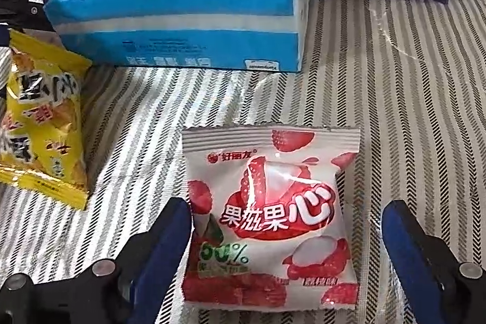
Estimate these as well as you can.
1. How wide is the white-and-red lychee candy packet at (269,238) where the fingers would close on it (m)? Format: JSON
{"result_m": 0.053}
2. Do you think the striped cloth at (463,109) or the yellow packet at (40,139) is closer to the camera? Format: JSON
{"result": "yellow packet"}
